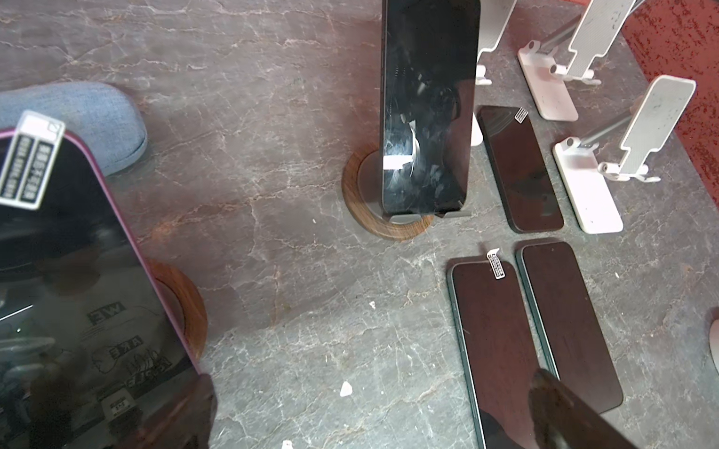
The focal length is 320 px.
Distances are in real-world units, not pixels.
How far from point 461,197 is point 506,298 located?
10.9cm

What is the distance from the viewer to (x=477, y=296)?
0.918ft

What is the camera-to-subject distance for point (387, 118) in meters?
0.210

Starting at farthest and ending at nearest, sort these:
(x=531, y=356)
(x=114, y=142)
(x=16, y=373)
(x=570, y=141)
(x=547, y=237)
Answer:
(x=570, y=141) > (x=547, y=237) > (x=531, y=356) > (x=114, y=142) > (x=16, y=373)

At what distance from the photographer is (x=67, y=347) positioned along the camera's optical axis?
137 millimetres

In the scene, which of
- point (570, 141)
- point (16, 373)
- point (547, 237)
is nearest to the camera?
point (16, 373)

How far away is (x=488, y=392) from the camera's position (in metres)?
0.258

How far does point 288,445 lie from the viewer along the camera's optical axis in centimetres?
21.5

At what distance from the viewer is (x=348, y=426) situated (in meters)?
0.228

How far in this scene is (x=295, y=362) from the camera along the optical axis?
0.757 feet

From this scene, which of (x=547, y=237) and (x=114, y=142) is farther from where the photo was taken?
(x=547, y=237)

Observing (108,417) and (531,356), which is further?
(531,356)

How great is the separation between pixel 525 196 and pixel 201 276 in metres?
0.318

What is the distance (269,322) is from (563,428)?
0.634 feet

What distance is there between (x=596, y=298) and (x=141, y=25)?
505 mm

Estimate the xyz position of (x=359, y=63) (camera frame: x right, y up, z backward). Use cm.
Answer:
(0.0, 16.5, -34.0)

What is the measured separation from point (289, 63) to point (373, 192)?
5.98 inches

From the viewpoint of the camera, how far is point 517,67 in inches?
16.68

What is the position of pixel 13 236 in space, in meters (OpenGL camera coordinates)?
(-0.117, -0.004, -0.113)

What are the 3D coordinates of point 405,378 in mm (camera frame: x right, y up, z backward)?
(36, -110, -249)

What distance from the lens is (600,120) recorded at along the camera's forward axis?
0.440 meters

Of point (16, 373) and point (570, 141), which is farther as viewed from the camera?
point (570, 141)

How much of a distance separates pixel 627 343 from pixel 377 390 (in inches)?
10.87
